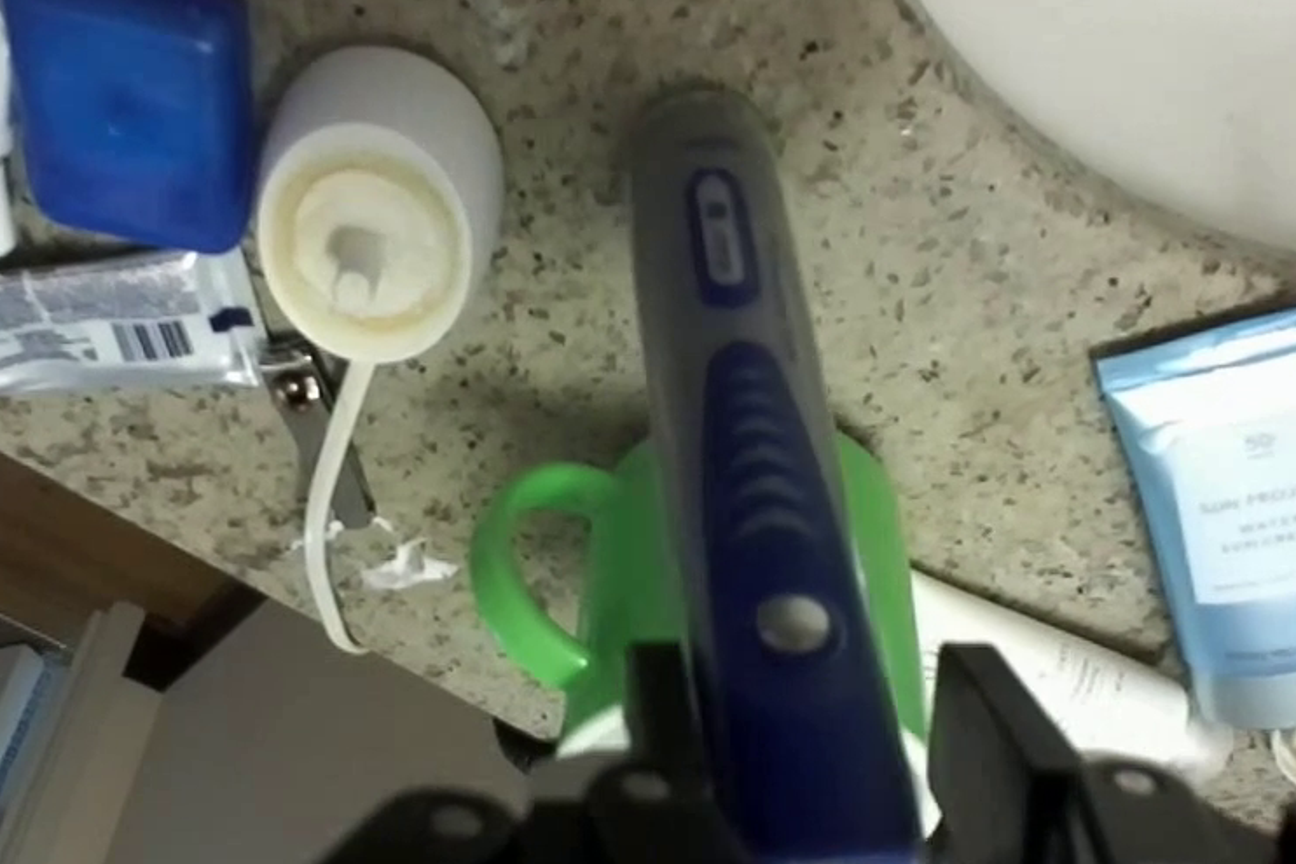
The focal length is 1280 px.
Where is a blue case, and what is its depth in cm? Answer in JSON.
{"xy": [133, 107], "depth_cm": 22.9}
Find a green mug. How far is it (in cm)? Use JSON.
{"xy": [631, 571], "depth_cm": 26.1}
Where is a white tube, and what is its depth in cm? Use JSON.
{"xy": [1068, 678], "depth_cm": 33.2}
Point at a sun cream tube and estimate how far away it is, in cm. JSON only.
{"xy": [1261, 493], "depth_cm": 28.2}
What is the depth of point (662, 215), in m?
0.21
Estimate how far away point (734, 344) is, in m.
0.19
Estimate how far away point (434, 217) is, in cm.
23.2
